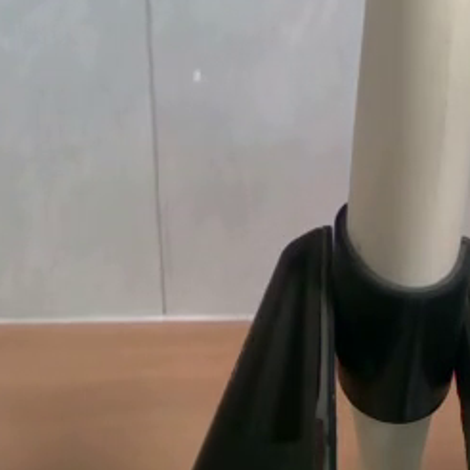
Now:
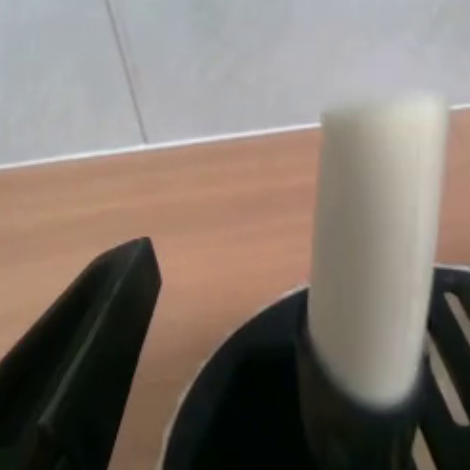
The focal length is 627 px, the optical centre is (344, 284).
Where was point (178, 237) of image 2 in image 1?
[181, 414]
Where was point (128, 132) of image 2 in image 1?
[151, 303]
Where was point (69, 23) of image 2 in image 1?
[122, 215]
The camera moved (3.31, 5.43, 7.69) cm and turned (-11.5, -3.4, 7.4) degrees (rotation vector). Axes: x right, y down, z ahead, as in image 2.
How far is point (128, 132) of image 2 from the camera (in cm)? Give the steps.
Same point in image 1: (151, 303)
Lens distortion: small
With the camera's turn undone = (151, 303) rotated by (11.5, 3.4, -7.4) degrees = (185, 200)
Shift in y = 200 - 132 = 68 px
Pixels from centre = 200 - 284 = -84 px
Depth = (focal length * move down - pixels from centre * move ahead) / shift = (627 * 5.43 - (-84) * 7.69) / 68 = (3404.61 - (-645.96)) / 68 = 4050.57 / 68 = 59.6 cm
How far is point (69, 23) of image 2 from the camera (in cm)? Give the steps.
Same point in image 1: (122, 215)
Lens distortion: small
With the camera's turn undone = (122, 215) rotated by (11.5, 3.4, -7.4) degrees = (140, 114)
Shift in y = 114 - 23 = 91 px
Pixels from centre = 114 - 284 = -170 px
Depth = (focal length * move down - pixels from centre * move ahead) / shift = (627 * 5.43 - (-170) * 7.69) / 91 = (3404.61 - (-1307.3)) / 91 = 4711.91 / 91 = 51.8 cm
